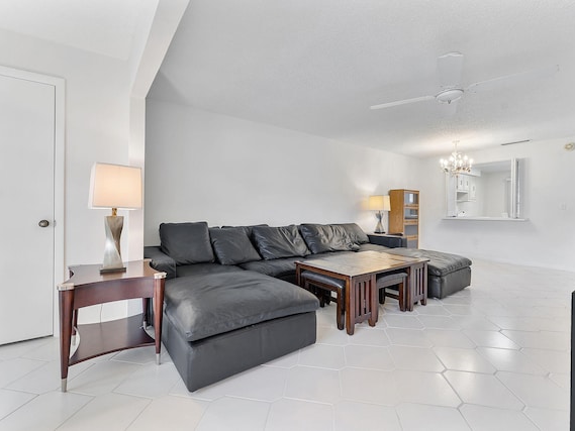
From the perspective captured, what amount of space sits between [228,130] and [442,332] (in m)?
3.25

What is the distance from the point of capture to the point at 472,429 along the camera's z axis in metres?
1.36

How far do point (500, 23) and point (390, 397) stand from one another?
2.41m

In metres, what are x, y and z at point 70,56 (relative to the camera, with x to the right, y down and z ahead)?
(-1.75, -1.28, 2.18)

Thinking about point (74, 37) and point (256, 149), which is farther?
point (256, 149)

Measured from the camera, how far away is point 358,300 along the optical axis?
2420 millimetres

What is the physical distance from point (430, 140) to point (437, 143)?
33cm

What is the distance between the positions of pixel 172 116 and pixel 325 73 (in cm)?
185

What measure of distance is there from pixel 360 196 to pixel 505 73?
3112 mm

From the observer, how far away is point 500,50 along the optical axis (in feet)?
7.31

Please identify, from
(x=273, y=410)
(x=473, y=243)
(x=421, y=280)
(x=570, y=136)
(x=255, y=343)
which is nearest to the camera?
(x=273, y=410)

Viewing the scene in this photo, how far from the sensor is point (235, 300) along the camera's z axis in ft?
5.88

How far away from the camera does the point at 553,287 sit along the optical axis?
3.90m

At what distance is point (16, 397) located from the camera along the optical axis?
1.46 meters

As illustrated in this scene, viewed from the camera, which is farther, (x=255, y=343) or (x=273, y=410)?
(x=255, y=343)

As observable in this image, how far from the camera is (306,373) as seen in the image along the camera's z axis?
177 cm

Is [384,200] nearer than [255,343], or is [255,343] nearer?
[255,343]

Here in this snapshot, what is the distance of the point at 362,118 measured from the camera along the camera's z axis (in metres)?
3.81

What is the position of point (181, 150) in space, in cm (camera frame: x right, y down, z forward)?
(-129, -78, 334)

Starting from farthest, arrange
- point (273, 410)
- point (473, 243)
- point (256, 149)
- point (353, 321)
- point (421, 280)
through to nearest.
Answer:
point (473, 243) → point (256, 149) → point (421, 280) → point (353, 321) → point (273, 410)

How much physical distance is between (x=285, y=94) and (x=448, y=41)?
1496 mm

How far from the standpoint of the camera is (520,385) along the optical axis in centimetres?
172

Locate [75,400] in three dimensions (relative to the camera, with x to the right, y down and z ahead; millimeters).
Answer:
(-1142, 993, 1457)
